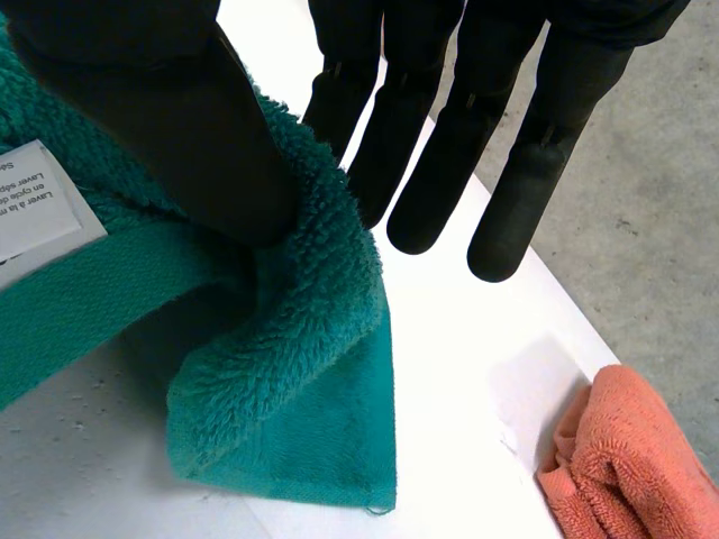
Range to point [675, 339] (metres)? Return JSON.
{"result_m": 0.566}

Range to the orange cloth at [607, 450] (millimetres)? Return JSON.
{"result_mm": 239}

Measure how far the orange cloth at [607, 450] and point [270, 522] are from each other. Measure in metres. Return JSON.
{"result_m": 0.191}

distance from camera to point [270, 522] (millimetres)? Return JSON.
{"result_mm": 145}

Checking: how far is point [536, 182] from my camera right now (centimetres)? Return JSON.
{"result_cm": 11.7}

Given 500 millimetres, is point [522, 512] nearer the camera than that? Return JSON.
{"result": true}

